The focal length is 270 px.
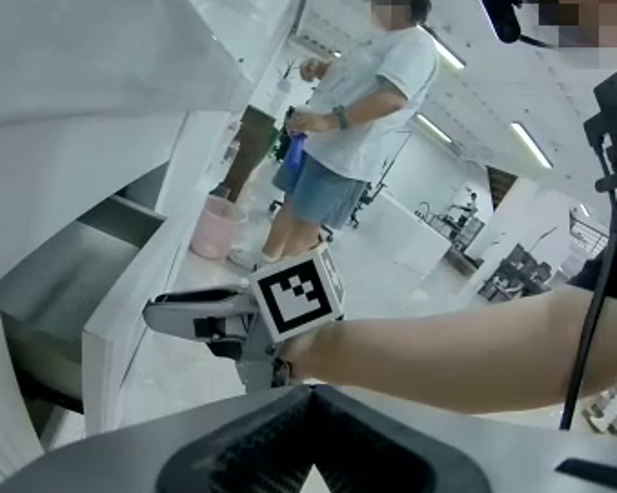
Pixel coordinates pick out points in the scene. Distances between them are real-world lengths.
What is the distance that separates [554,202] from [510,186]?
40.97 inches

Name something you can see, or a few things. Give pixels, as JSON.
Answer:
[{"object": "person", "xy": [359, 128]}]

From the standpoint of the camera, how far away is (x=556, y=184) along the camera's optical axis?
4.414 m

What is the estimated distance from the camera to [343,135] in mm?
1138

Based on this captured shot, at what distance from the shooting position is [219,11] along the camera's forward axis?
2.145ft

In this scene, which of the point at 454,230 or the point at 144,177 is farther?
the point at 454,230

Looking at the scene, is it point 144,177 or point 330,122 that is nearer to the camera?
point 144,177

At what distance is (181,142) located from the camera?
0.353 m

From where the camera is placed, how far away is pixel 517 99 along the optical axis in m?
3.183

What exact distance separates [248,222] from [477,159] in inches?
223.60

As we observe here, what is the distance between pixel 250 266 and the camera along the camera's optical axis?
1.496 metres

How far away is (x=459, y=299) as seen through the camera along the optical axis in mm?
3917

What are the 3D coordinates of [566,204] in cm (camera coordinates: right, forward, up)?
(554.6, 458.6, 93.5)

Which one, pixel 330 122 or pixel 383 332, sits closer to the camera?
pixel 383 332

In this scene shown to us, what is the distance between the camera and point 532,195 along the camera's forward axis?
5042 millimetres

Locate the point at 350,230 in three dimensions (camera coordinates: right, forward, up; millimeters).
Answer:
(601, 3926, 237)

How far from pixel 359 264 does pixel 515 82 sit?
3298 mm

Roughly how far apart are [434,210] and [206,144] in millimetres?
5804
